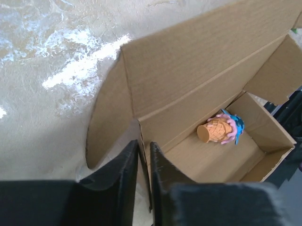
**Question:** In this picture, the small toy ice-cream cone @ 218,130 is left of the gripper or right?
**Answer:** right

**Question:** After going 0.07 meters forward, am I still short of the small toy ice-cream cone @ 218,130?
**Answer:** No

